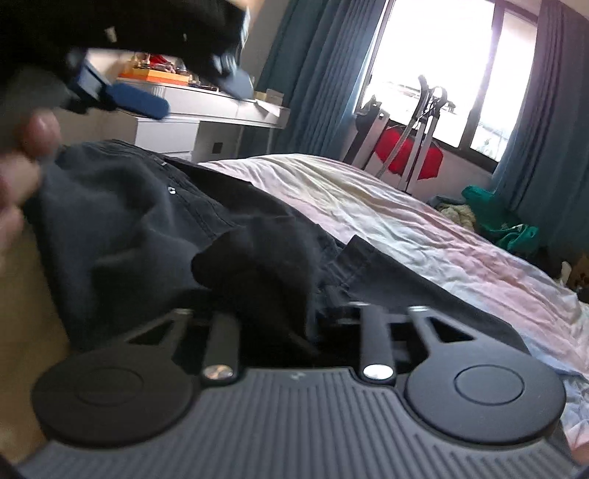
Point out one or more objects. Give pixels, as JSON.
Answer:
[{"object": "black trousers", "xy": [155, 221]}]

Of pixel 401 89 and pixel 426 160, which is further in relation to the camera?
pixel 401 89

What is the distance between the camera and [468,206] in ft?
4.751

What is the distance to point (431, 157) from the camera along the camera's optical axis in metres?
1.365

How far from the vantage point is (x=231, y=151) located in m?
2.153

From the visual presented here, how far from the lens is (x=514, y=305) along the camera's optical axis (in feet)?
1.270

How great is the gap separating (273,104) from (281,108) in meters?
0.129

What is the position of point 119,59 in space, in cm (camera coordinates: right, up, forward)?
(-93.9, 89.6, 98.2)

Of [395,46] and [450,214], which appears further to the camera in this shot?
[395,46]

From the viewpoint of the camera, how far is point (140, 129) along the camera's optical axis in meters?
0.993

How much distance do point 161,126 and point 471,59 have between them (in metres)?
2.112

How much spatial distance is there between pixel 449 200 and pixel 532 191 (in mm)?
640

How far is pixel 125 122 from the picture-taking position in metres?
1.021

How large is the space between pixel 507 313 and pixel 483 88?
1.915 meters

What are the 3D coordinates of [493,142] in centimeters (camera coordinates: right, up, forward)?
(139.4, 64.8, 156.0)

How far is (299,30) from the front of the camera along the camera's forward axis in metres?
1.795

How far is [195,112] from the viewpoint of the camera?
1.208 m

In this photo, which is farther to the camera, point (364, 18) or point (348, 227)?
point (364, 18)
